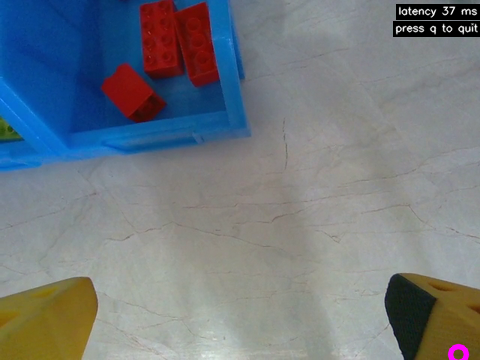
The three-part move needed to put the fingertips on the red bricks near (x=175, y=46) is 0.056m left, 0.064m up and 0.218m forward.
